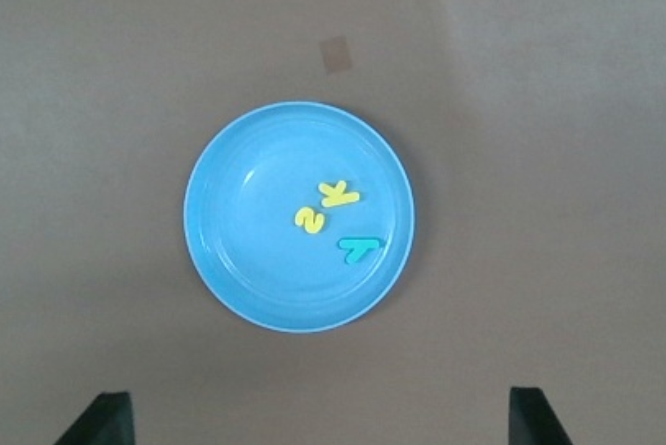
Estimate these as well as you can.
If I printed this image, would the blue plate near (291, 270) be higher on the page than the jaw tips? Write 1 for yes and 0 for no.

1

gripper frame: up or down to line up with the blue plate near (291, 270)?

down

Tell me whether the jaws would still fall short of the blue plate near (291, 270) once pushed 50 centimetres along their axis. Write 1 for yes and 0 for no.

0

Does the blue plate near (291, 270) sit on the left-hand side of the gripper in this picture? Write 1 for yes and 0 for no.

1

